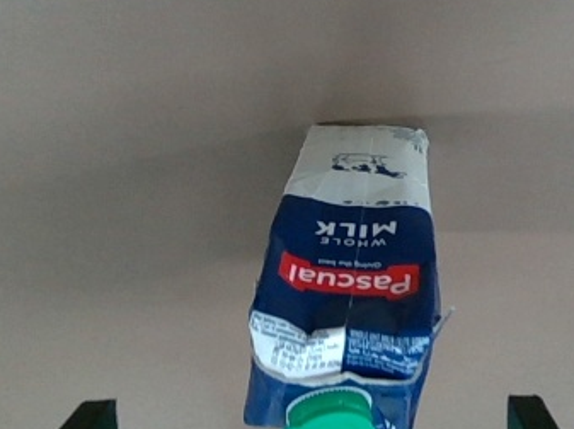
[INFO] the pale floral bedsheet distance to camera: No pale floral bedsheet visible.
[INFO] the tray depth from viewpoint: Can't see any tray.
[INFO] real distance the spot at column 353, row 123 to the milk at column 350, row 276: 6.5 in.
